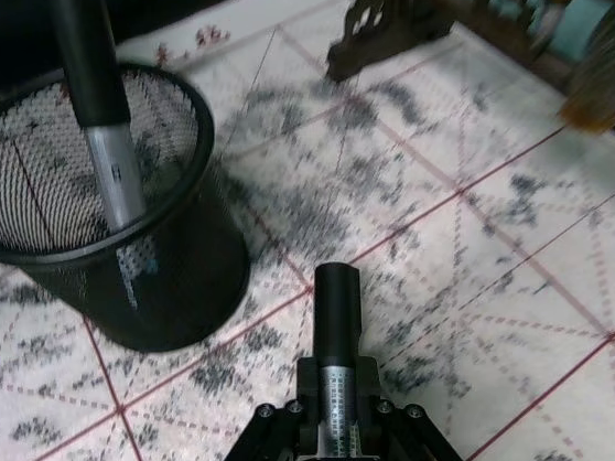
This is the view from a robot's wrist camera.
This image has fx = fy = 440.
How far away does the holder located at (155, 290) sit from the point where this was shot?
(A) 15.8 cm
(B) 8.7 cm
A

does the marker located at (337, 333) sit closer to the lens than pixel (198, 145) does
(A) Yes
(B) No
B

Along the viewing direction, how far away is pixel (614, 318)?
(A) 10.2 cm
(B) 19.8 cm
B

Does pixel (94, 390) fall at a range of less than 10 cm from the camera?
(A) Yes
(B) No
B

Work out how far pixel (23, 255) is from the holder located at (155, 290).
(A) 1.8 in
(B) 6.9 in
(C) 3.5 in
A

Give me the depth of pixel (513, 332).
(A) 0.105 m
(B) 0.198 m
B

